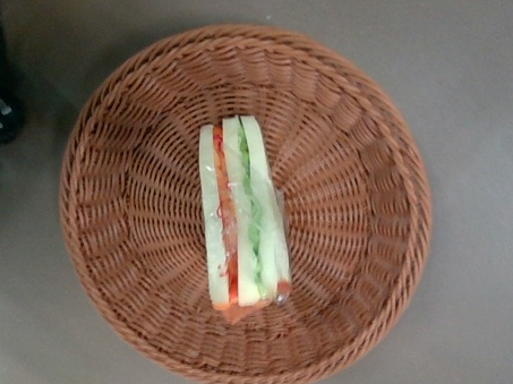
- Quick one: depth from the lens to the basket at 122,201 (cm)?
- Looks like 39.1 cm.
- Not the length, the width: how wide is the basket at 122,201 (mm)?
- I'd say 285 mm.
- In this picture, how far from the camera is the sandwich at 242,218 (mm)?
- Somewhere near 296 mm.
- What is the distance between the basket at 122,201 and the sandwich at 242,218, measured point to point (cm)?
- About 14.8 cm, straight-line.
